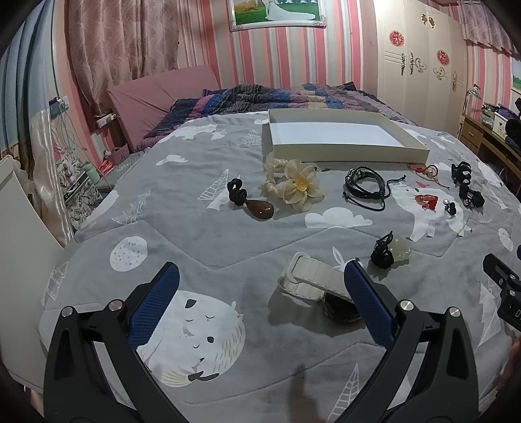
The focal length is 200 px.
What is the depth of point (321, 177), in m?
0.29
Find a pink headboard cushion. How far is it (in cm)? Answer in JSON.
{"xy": [142, 102], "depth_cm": 131.0}
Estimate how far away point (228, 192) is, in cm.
27.7
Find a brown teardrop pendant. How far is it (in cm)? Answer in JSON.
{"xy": [261, 209], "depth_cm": 23.8}
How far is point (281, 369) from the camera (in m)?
0.11
